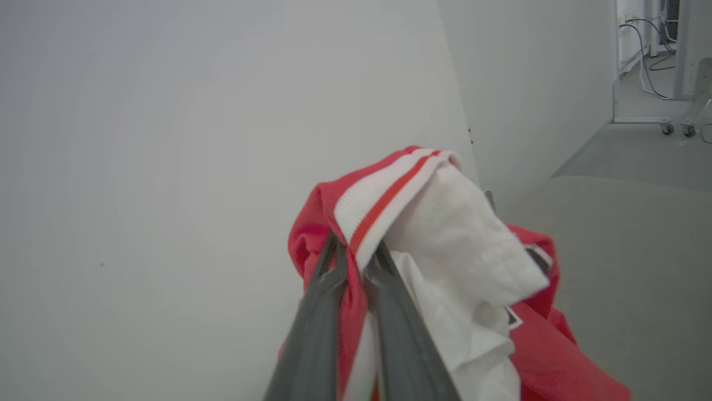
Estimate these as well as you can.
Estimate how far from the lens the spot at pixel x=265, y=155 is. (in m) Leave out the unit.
0.467
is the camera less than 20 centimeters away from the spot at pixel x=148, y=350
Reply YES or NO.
NO
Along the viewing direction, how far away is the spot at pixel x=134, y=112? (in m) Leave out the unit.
0.380
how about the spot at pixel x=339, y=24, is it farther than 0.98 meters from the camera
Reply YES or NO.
NO
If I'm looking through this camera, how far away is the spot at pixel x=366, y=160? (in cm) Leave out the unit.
54.9
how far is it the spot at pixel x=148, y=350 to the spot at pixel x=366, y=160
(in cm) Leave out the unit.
50.5
